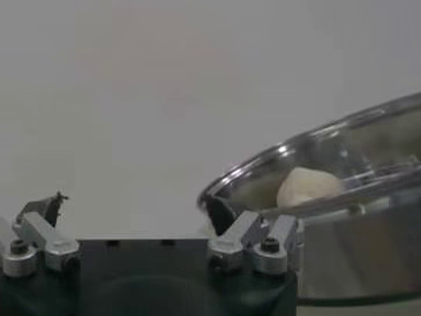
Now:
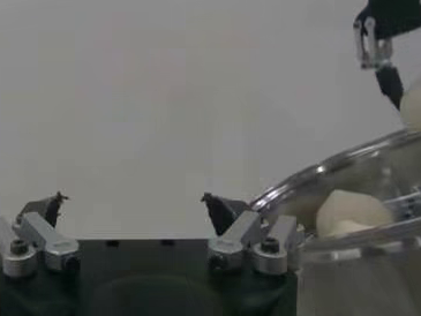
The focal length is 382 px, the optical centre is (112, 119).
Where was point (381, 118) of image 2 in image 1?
[344, 103]
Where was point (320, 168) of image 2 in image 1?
[282, 148]
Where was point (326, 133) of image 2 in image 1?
[293, 116]
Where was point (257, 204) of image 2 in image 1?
[222, 182]
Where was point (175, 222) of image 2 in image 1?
[145, 200]
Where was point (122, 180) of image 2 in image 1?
[93, 159]
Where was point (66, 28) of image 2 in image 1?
[39, 5]
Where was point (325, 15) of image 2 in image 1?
[296, 1]
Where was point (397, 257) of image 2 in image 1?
[343, 224]
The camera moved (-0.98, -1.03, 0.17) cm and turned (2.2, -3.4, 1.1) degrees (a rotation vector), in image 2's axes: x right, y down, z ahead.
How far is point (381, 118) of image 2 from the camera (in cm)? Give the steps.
In image 1: (344, 103)
Lens distortion: small
Corrected for the turn = (344, 103) rotated by (-2.2, 3.4, -1.1) degrees = (376, 112)
Parallax in y = 112 - 118 = -6 px, too small to triangulate
Estimated depth ≈ 68.8 cm
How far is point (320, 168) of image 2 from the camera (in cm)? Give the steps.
In image 1: (282, 148)
Lens distortion: small
Corrected for the turn = (282, 148) rotated by (-2.2, 3.4, -1.1) degrees = (311, 160)
Parallax in x = 311 - 320 = -9 px, too small to triangulate
Estimated depth ≈ 46.7 cm
